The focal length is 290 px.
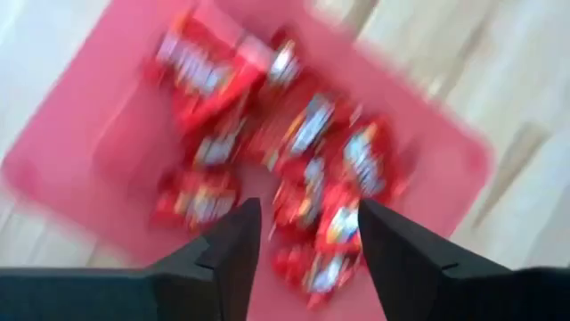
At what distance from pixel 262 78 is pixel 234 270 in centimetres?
15.5

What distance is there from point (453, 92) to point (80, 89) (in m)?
0.310

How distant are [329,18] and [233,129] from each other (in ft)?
0.410

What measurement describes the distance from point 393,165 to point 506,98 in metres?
0.137

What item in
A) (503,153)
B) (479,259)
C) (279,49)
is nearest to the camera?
(479,259)

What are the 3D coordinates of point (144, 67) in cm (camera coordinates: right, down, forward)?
(-10.4, -7.0, 21.0)

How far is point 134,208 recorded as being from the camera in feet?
0.720

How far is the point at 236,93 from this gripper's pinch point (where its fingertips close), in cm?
11.4

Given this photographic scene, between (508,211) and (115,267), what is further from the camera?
(508,211)

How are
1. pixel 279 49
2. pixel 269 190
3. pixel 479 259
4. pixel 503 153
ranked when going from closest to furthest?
1. pixel 479 259
2. pixel 279 49
3. pixel 269 190
4. pixel 503 153

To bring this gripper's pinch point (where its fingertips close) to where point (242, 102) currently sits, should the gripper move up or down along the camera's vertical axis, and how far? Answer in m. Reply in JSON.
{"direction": "up", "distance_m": 0.061}

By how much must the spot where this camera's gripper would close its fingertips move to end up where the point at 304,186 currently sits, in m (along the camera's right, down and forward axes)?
(0.003, -0.001, 0.112)

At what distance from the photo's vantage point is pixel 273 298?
23.5cm

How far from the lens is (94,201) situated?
8.08 inches

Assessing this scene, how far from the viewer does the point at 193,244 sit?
0.069 metres

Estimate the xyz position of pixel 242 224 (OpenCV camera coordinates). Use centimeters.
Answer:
(-1.2, 1.7, 8.1)

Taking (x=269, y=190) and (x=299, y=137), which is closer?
(x=299, y=137)

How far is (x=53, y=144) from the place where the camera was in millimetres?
190

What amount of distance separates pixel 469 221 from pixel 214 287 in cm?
29.5

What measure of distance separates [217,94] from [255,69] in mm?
31

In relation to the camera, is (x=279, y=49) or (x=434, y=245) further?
(x=279, y=49)

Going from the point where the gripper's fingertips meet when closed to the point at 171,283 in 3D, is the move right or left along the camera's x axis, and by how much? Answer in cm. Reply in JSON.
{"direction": "left", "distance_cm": 2.6}

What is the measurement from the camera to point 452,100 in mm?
262

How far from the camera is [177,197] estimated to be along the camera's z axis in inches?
8.06

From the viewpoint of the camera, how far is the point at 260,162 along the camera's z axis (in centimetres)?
22.5

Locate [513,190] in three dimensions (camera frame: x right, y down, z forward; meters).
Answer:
(0.224, 0.027, 0.281)

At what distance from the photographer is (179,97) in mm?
195
